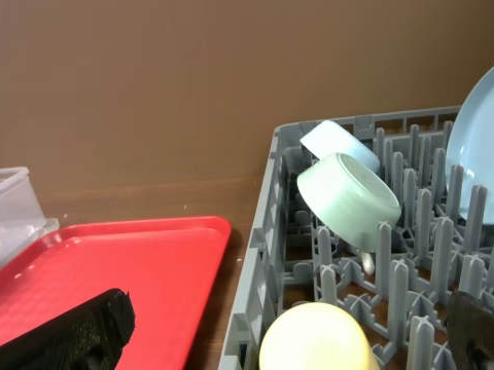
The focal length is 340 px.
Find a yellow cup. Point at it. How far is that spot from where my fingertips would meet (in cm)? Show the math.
Where the fingertips would meet: pixel (286, 306), depth ≈ 9.5 cm
Yellow cup: pixel (314, 340), depth ≈ 17.7 cm
Forward = object depth - fingertip depth = 17.7 - 9.5 = 8.2 cm
Right of the fingertips ≈ 1.5 cm
Down from the fingertips ≈ 4.9 cm
Total distance = √(forward² + right² + down²) = √(8.2² + 1.5² + 4.9²) = 9.7 cm
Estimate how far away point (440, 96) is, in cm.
55.1
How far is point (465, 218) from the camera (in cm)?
38.6
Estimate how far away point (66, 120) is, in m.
0.614
